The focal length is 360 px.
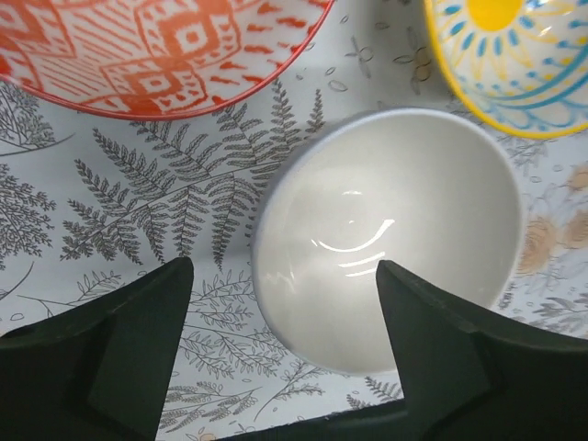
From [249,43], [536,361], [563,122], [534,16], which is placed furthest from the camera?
[534,16]

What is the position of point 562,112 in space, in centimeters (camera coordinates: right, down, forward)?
(12.3, -4.9, 15.8)

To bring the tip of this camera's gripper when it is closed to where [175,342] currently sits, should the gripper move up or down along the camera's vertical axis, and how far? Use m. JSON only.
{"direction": "down", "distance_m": 0.025}

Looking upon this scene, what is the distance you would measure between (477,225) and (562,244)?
12.8 cm

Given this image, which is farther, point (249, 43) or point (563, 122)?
point (563, 122)

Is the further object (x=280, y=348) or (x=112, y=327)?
(x=280, y=348)

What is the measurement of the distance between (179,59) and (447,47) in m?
0.129

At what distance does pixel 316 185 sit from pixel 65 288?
0.482 ft

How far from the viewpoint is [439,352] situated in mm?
91

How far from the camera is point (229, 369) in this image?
0.229 m

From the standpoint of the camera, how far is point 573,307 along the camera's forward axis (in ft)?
0.865

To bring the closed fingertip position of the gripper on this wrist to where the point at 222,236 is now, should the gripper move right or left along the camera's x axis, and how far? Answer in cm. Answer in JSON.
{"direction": "left", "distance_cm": 3.4}

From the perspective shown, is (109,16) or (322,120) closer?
(109,16)

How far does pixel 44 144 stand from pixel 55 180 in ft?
0.057

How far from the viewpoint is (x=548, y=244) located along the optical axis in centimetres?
24.0

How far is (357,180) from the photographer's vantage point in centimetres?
20.1

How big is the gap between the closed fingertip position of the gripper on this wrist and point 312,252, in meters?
0.062

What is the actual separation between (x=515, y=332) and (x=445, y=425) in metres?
0.031

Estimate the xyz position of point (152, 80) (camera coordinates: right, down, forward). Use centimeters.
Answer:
(-4.0, -4.3, 10.8)

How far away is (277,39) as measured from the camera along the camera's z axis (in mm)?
108

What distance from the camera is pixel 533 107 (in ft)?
0.534

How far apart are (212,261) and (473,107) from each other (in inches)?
5.78

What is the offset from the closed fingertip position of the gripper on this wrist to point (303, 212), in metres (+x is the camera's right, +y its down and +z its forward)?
(0.011, -0.024, 0.052)

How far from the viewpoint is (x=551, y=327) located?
267 mm

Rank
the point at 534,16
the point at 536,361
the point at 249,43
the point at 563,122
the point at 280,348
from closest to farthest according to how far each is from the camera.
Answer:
1. the point at 536,361
2. the point at 249,43
3. the point at 563,122
4. the point at 534,16
5. the point at 280,348

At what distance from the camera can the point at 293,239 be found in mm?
206

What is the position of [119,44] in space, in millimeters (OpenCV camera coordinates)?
(-54, -58, 116)
